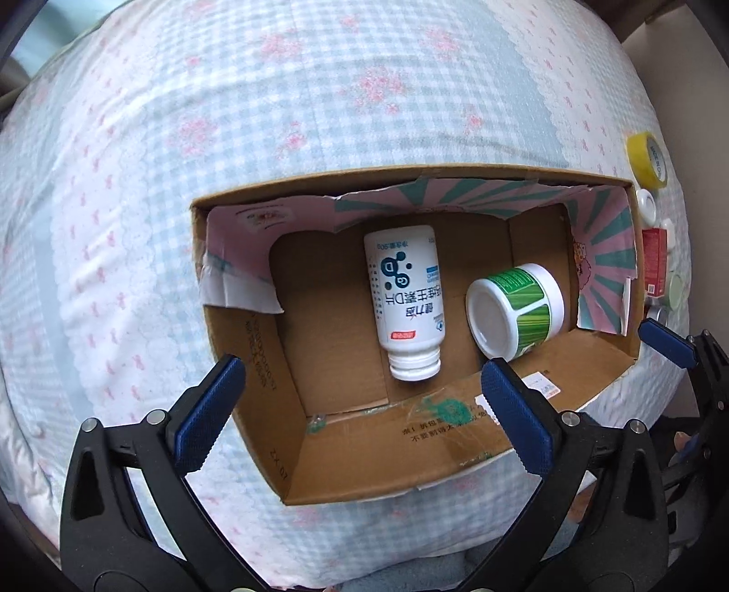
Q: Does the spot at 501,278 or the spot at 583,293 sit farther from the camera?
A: The spot at 583,293 is more distant.
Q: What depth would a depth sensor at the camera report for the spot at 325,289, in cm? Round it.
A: Roughly 20 centimeters from the viewpoint.
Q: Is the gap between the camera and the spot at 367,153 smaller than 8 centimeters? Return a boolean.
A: False
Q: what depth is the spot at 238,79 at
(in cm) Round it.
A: Around 19 centimeters.
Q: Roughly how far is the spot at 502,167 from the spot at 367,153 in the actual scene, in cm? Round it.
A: Close to 12 centimeters.
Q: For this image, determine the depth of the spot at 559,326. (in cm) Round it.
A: About 17 centimeters.
